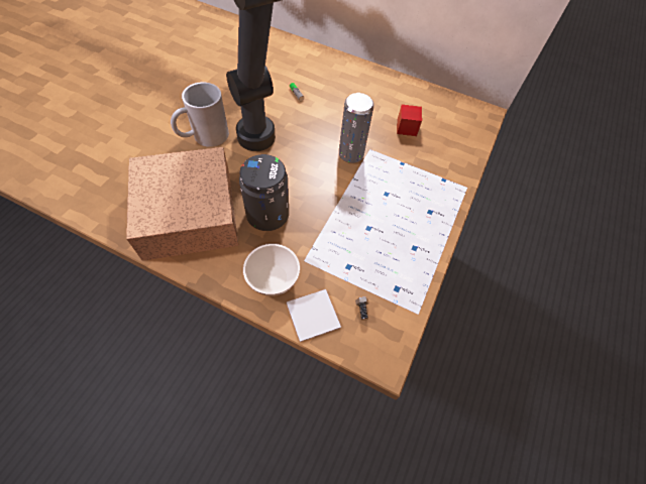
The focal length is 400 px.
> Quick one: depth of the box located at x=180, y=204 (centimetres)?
About 64.9 centimetres
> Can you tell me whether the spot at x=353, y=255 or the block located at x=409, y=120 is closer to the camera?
The spot at x=353, y=255
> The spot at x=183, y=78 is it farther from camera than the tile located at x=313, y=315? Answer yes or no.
Yes
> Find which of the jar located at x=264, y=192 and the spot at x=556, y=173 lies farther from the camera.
The spot at x=556, y=173
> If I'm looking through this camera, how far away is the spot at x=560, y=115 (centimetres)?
About 207.4 centimetres
